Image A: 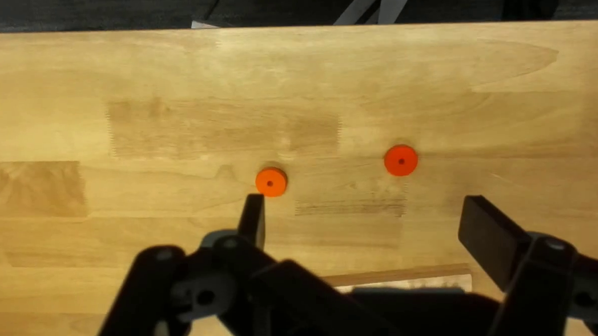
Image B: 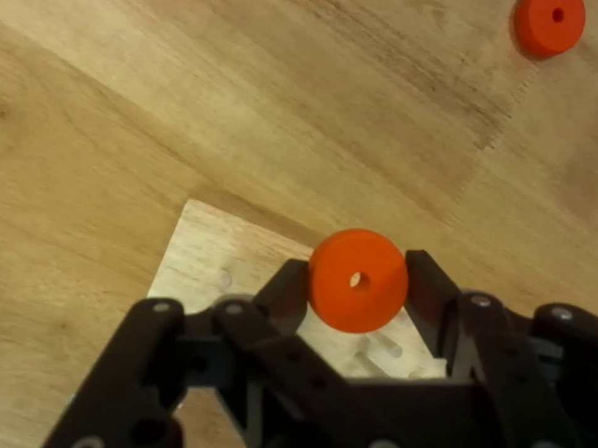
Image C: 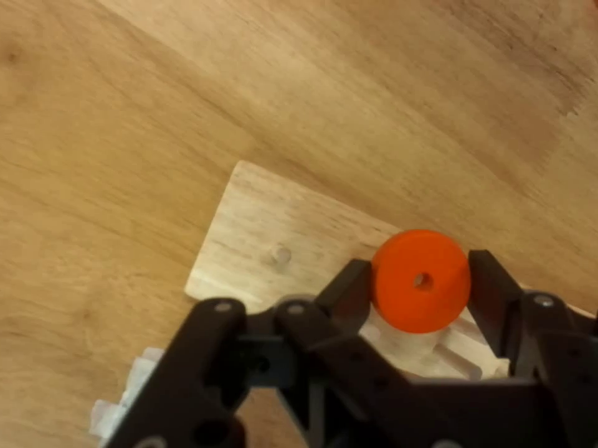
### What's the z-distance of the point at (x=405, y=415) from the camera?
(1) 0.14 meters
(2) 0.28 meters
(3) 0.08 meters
3

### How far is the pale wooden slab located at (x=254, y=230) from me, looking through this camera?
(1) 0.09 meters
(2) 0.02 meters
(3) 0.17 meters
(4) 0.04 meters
3

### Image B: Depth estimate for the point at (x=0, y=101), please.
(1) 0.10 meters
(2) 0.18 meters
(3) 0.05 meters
2

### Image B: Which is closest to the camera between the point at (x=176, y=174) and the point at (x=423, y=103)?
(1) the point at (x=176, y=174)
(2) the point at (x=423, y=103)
1

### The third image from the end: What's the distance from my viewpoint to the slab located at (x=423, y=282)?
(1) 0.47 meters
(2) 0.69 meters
1

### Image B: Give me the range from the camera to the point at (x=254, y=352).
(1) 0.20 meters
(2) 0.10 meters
2

